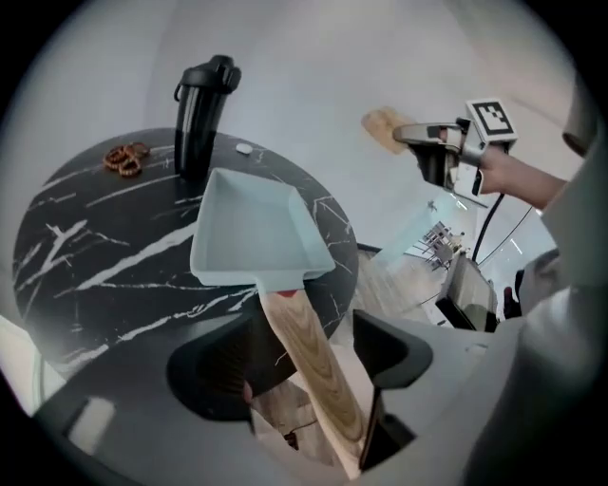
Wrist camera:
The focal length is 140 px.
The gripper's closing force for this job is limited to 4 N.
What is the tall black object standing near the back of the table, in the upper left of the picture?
It is a black bottle with a lid.
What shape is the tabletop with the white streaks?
The tabletop is round.
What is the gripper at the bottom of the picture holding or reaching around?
The pan's wooden handle
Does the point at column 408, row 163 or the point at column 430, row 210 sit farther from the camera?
the point at column 430, row 210
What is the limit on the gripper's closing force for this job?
The closing force is limited to 4 N.
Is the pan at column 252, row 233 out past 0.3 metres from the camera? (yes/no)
no
